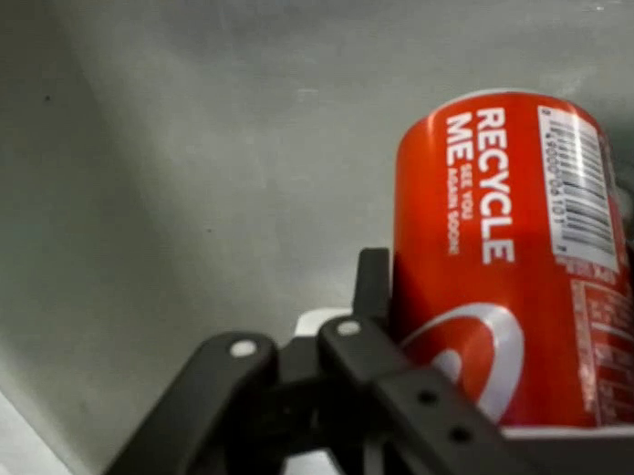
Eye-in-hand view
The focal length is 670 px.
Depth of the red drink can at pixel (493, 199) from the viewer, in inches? It's 5.5 inches away.
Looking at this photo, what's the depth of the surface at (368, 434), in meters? About 0.106 meters from the camera.
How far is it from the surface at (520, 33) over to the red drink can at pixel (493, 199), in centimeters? About 12.0 centimeters.
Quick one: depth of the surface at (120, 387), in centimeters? Its depth is about 25.8 centimeters.
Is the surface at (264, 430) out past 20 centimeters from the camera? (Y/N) N
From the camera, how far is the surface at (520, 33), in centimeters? Its depth is about 23.4 centimeters.
